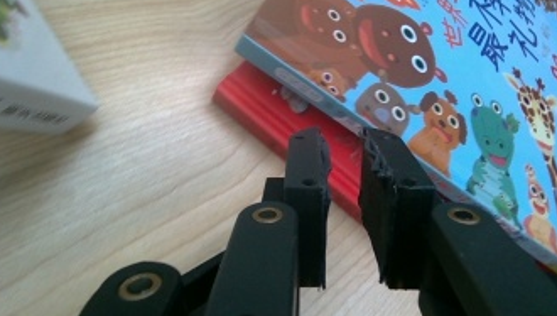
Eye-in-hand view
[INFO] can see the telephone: no
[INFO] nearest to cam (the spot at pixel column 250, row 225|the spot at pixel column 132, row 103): the spot at pixel column 250, row 225
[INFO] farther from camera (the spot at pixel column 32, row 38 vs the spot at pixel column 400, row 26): the spot at pixel column 400, row 26
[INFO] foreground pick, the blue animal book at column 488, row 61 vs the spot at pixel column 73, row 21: the spot at pixel column 73, row 21
